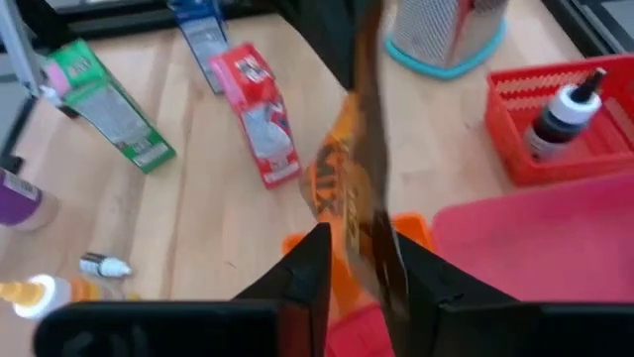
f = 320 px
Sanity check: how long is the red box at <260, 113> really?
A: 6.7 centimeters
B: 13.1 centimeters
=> B: 13.1 centimeters
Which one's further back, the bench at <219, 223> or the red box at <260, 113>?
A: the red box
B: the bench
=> B: the bench
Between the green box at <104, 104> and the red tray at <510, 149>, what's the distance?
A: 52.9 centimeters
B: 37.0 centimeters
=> B: 37.0 centimeters
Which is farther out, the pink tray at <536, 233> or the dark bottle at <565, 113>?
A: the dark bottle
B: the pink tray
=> B: the pink tray
